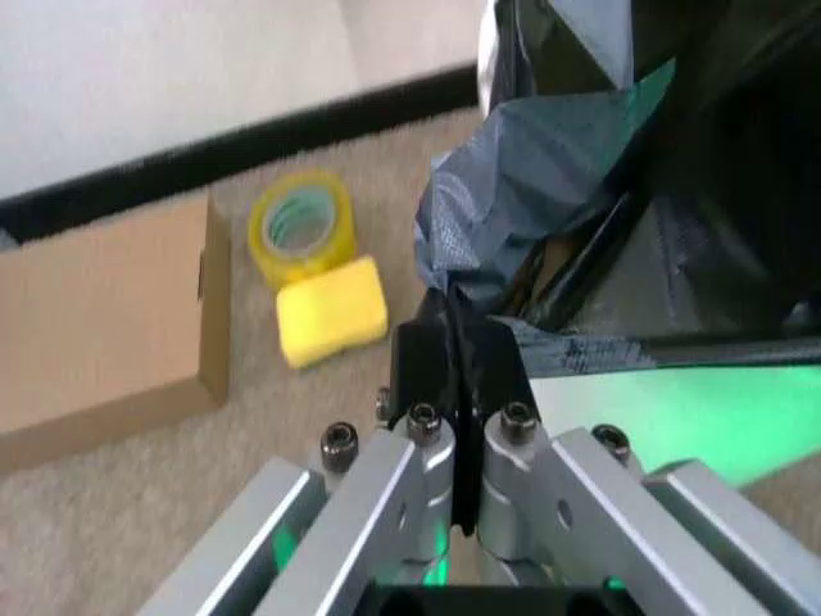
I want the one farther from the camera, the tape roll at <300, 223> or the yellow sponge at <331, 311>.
the tape roll
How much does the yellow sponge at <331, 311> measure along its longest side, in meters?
about 0.109 meters
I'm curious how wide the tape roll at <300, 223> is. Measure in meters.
about 0.120 meters
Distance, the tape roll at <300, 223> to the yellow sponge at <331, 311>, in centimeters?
about 12.1 centimeters
